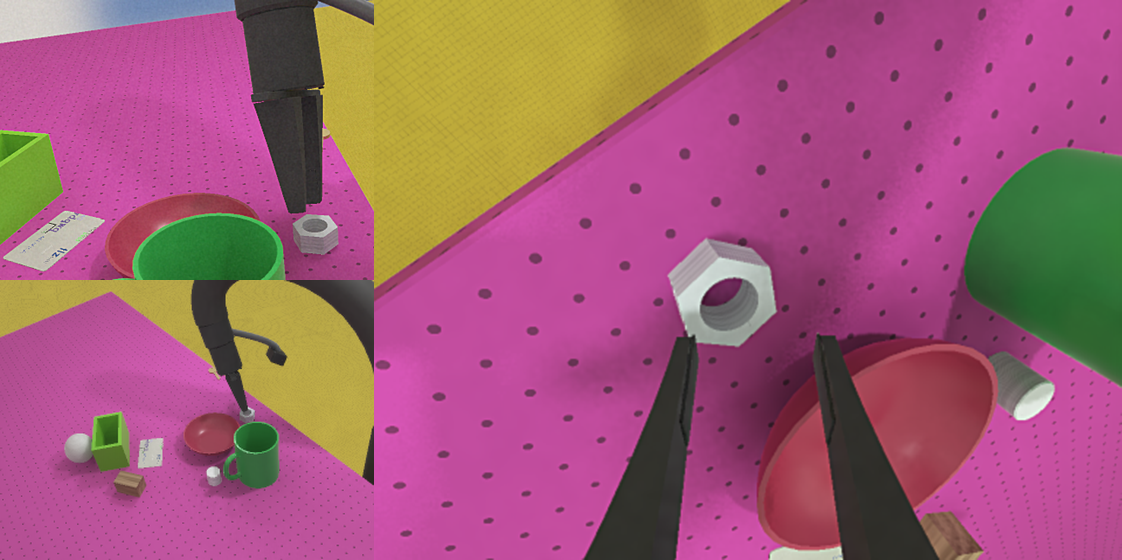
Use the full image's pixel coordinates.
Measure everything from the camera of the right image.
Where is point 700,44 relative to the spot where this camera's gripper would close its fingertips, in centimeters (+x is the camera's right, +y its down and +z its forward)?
(-11.1, -55.8, 76.7)

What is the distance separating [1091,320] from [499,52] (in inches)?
39.41

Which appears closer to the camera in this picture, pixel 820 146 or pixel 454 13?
pixel 820 146

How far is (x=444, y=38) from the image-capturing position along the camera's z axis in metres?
0.738

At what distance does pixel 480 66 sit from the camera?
0.773m

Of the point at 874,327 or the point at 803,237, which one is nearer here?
the point at 803,237

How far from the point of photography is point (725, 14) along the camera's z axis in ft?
2.880

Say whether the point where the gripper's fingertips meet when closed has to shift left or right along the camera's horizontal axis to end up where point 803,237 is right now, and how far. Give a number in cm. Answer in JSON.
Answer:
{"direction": "right", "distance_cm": 1.9}

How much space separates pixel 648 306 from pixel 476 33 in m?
0.918

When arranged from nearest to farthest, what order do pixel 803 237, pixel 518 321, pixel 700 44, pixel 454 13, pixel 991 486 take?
pixel 518 321, pixel 803 237, pixel 991 486, pixel 454 13, pixel 700 44

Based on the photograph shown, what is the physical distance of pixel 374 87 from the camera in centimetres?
73.5

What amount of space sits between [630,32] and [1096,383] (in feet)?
3.155

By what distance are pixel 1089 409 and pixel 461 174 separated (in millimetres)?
1095

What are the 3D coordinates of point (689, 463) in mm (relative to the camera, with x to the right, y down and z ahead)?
(-27, 87, 186)

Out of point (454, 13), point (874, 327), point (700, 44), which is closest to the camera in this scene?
point (874, 327)

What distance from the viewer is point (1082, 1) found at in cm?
14.6

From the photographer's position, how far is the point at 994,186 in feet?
0.566

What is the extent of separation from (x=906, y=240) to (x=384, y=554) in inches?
9.55

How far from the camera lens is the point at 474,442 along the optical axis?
0.462ft

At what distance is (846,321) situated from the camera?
0.587ft

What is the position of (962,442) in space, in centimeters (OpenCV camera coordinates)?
(11.3, 8.6, 20.6)

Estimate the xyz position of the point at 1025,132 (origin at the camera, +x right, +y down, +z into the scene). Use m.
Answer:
(0.117, -0.063, 0.164)

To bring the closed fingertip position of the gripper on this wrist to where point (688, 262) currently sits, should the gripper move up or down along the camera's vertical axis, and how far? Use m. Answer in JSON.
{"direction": "up", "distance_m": 0.027}

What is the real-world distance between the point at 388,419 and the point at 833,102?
179 millimetres

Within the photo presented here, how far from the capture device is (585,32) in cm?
80.6

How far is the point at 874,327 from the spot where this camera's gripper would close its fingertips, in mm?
89
